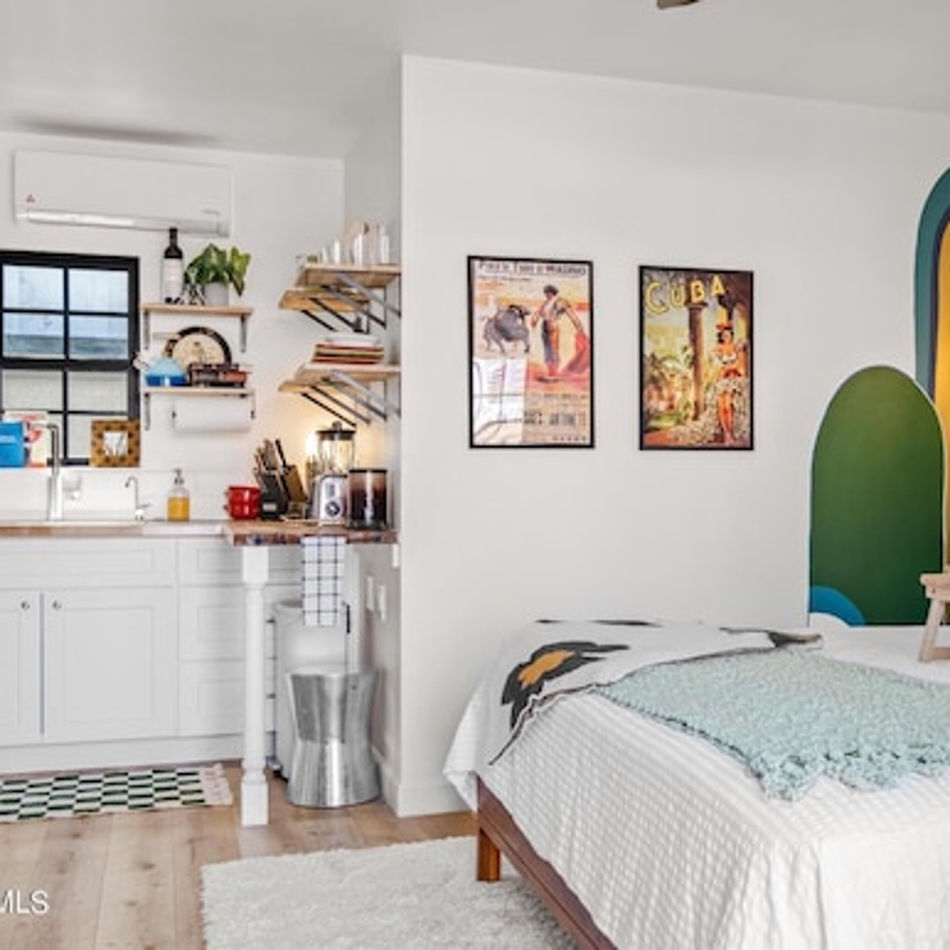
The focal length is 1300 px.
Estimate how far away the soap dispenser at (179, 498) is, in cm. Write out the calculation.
Endpoints: (178, 468), (177, 522)
Physical size: about 23.3 cm
Apparent size = sqrt((178 - 177)^2 + (522 - 468)^2) = 54 px
Distance = focal length * physical size / apparent size = 1300 * 23.3 / 54 = 560.9 cm
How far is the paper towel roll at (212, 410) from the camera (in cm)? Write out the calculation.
Endpoints: (170, 414), (253, 412)
Physical size: about 37.4 cm
Apparent size = sqrt((253 - 170)^2 + (414 - 412)^2) = 83 px
Distance = focal length * physical size / apparent size = 1300 * 37.4 / 83 = 585.8 cm
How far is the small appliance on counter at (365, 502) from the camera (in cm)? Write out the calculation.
Endpoints: (367, 467), (367, 528)
Physical size: about 22.4 cm
Apparent size = 528 - 467 = 61 px
Distance = focal length * physical size / apparent size = 1300 * 22.4 / 61 = 477.4 cm
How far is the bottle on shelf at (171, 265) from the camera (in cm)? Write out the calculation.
Endpoints: (173, 226), (173, 303)
Physical size: about 33.8 cm
Apparent size = 303 - 226 = 77 px
Distance = focal length * physical size / apparent size = 1300 * 33.8 / 77 = 570.6 cm
